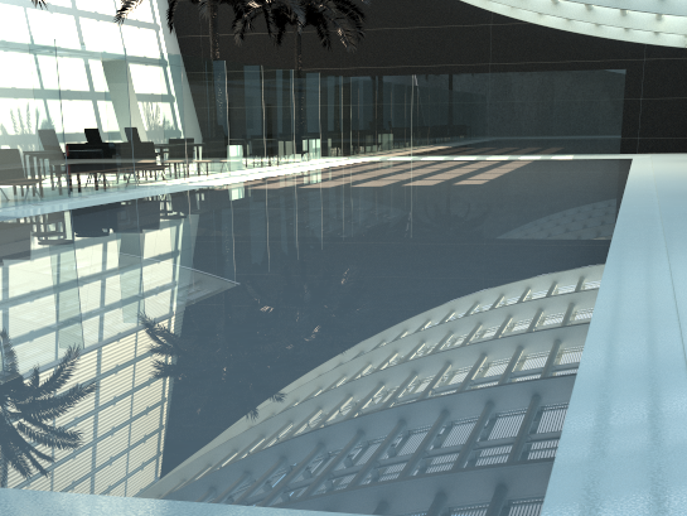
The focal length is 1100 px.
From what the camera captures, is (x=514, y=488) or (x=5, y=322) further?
(x=5, y=322)

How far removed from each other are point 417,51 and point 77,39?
12061mm

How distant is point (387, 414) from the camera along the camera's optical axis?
5088mm

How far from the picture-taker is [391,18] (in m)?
41.4

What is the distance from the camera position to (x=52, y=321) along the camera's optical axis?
780 centimetres

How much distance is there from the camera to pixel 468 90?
39685mm

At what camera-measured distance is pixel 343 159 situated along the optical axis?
39.1 m

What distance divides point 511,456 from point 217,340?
9.86 feet

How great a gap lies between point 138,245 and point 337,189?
10228 mm

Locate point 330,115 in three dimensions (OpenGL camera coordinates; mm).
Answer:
(-420, 4502, -38171)

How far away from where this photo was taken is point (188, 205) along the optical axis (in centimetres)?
1913

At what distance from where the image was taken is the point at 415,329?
285 inches

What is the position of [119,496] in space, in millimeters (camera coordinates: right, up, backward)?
(-823, -852, -3939)

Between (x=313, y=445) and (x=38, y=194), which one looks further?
(x=38, y=194)

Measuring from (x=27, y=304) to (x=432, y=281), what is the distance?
130 inches

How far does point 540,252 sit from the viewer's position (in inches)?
450

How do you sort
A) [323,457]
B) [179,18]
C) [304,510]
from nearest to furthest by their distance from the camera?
1. [304,510]
2. [323,457]
3. [179,18]

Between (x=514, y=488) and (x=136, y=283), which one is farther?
(x=136, y=283)

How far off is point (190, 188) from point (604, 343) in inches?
708

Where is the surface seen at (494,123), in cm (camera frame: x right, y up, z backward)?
(513, 441, -3958)

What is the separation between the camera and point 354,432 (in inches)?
188

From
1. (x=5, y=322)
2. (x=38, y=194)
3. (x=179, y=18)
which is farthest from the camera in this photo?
(x=179, y=18)

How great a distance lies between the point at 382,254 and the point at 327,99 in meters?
26.6
